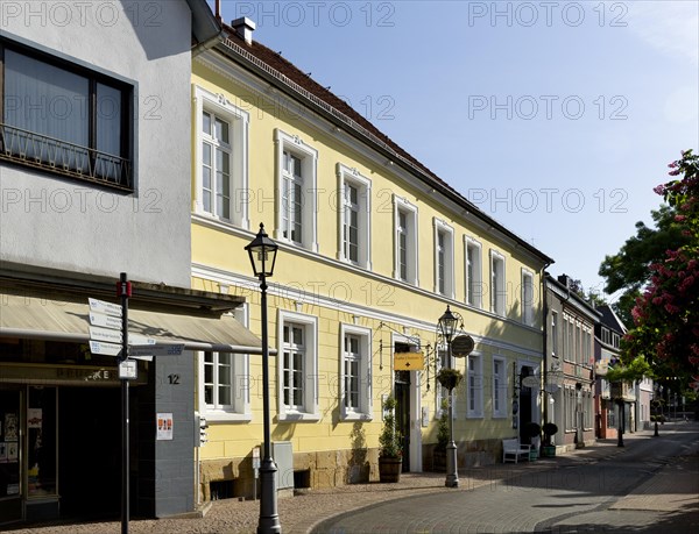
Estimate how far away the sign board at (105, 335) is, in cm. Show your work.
Edges: (89, 332), (121, 337)
True span ≈ 28.6 cm
Span in the image = √((121 − 89)² + (337 − 332)²) = 32 px
Focal length ≈ 980 px
Distance = focal length × true span ÷ span in the image = 980 × 28.6 ÷ 32 = 875.9 cm
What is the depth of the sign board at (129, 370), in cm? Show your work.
Edges: (127, 359), (127, 379)
True span ≈ 18.1 cm
Span in the image = 379 − 359 = 20 px
Distance = focal length × true span ÷ span in the image = 980 × 18.1 ÷ 20 = 886.9 cm
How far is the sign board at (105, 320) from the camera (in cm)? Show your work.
Edges: (89, 317), (121, 324)
True span ≈ 28.8 cm
Span in the image = √((121 − 89)² + (324 − 317)²) = 33 px
Distance = focal length × true span ÷ span in the image = 980 × 28.8 ÷ 33 = 855.3 cm
